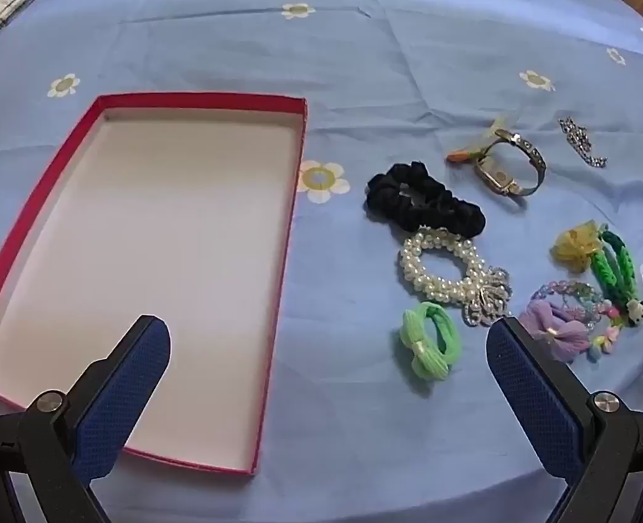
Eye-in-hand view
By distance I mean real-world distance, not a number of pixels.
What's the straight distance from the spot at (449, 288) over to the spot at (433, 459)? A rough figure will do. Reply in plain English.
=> 11 centimetres
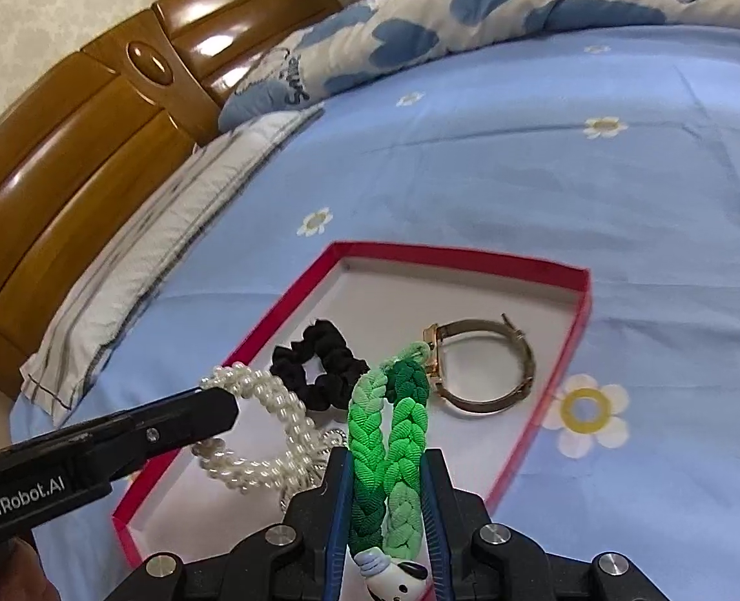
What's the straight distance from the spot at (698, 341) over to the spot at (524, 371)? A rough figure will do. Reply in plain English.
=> 10 centimetres
